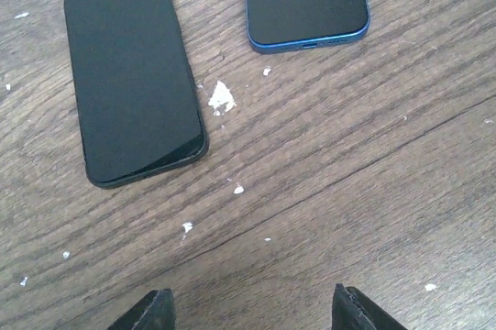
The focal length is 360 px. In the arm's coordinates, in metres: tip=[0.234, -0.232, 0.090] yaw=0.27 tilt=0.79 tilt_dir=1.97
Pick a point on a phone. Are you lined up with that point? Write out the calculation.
Phone: pixel (140, 118)
Spot straight below the gripper: (275, 310)
Offset right in the image ≈ -0.074 m
Offset up in the image ≈ 0.104 m
Image right, in the arm's axes = (cos(yaw), sin(yaw)) = (cos(0.27), sin(0.27)) = (0.964, 0.267)
Image up, in the arm's axes = (-sin(yaw), cos(yaw)) = (-0.267, 0.964)
Move = offset right · image right + offset up · image up = -0.074 · (0.964, 0.267) + 0.104 · (-0.267, 0.964) = (-0.099, 0.080) m
Target = tip + move = (0.234, -0.232) + (-0.099, 0.080) = (0.135, -0.152) m
Distance to move = √((-0.099)² + 0.080²) = 0.127 m
Lined up (within 0.02 m)? 0.127 ≥ 0.02, so no
